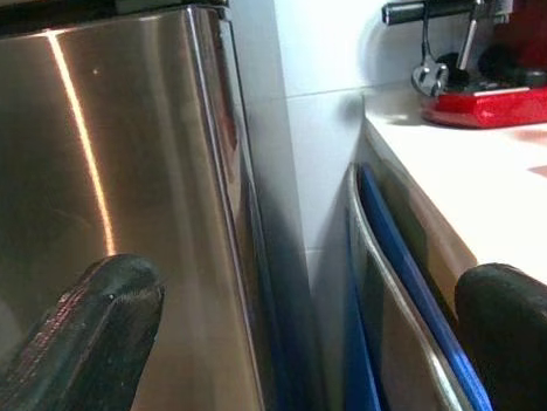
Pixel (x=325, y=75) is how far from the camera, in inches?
30.8 in
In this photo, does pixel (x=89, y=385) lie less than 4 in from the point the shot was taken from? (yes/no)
Yes
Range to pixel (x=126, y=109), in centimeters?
22.5 cm
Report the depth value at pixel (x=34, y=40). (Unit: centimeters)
21.5 cm
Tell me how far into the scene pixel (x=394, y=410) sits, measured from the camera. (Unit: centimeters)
37.9 cm
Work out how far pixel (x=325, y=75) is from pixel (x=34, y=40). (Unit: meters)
0.613 m
